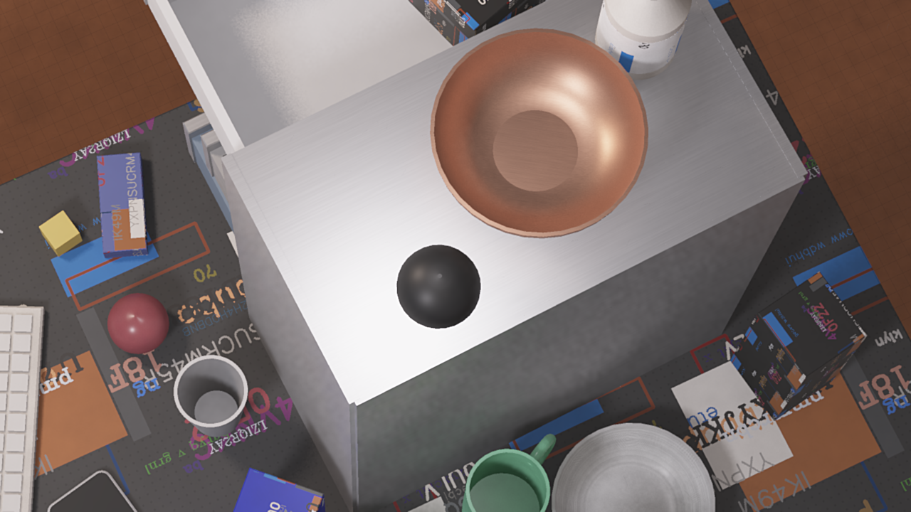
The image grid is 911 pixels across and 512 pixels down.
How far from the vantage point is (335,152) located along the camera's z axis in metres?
2.05

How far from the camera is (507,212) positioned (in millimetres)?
2032

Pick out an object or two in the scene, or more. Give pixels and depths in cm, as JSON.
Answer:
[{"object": "block", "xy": [60, 233], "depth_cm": 252.8}, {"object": "cup", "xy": [211, 395], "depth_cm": 251.6}]

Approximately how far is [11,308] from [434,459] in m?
0.44

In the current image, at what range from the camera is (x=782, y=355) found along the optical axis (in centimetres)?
237.2

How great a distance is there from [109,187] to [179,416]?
0.23 m

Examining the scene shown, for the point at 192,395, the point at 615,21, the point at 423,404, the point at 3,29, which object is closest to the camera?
the point at 615,21

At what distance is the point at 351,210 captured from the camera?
2.04m

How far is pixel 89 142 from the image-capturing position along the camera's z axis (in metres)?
3.32

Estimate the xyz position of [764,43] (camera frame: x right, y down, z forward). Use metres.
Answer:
(0.390, -0.268, 3.378)

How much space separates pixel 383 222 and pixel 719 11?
70.9 cm

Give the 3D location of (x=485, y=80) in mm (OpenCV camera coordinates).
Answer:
(23, -134, 2051)

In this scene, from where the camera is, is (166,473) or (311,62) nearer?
(311,62)

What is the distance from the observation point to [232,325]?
2538mm

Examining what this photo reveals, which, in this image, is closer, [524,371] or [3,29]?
[524,371]

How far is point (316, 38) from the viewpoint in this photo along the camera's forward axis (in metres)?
2.18

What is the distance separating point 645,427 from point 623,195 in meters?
0.54

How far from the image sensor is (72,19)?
3.36 meters
